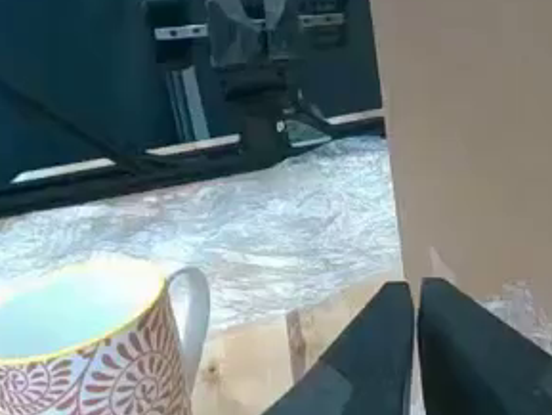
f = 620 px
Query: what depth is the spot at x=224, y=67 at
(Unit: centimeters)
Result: 55.6 cm
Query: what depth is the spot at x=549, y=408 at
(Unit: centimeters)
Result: 6.0 cm
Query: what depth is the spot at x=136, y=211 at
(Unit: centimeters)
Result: 69.3 cm
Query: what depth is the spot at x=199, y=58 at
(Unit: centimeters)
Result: 62.8 cm
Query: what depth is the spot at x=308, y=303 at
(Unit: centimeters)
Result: 44.5 cm
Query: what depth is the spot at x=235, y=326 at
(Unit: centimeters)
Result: 43.7 cm
